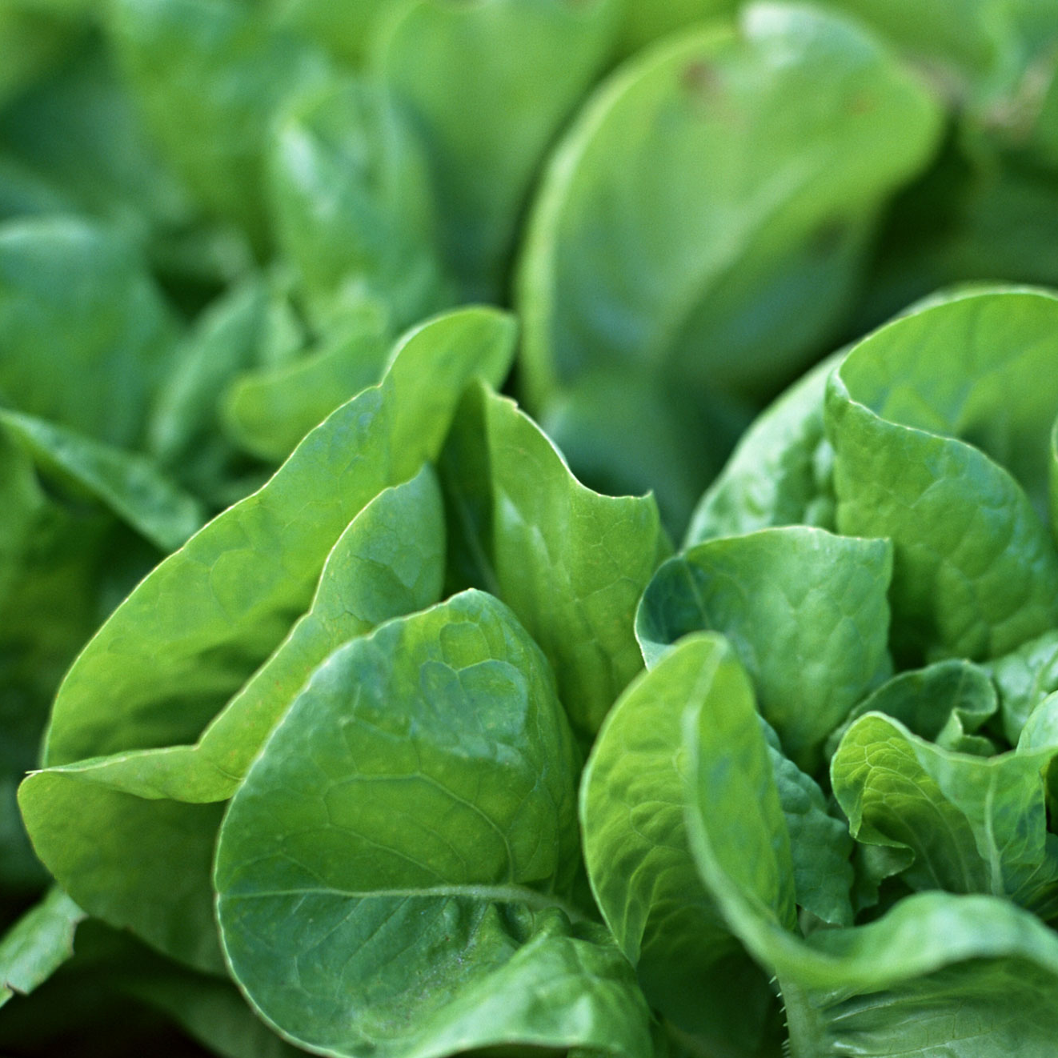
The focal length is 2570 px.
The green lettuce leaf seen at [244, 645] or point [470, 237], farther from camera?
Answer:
Farther: point [470, 237]
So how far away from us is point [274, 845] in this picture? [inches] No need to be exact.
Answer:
Close to 18in.
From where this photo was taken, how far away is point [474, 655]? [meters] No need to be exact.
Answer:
0.49m.
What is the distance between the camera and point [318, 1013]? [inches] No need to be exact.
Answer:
Around 19in.
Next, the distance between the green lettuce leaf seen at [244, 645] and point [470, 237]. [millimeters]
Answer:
roughly 201mm
